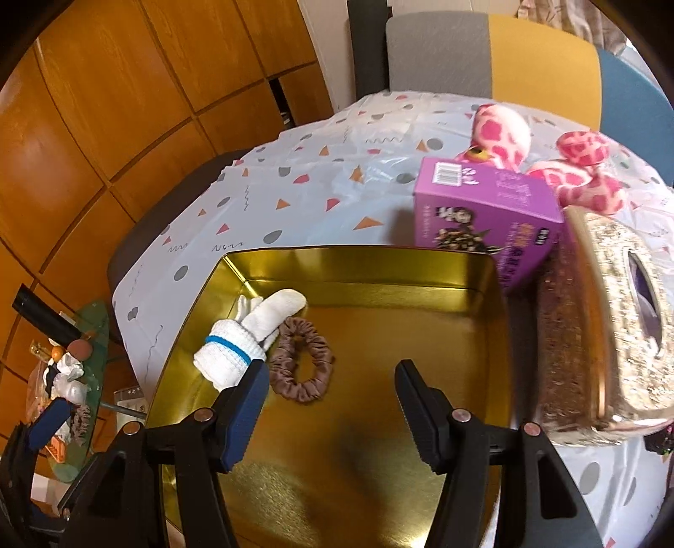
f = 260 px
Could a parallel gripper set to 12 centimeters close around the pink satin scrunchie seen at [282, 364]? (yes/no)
Yes
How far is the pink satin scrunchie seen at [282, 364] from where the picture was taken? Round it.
~0.21 meters
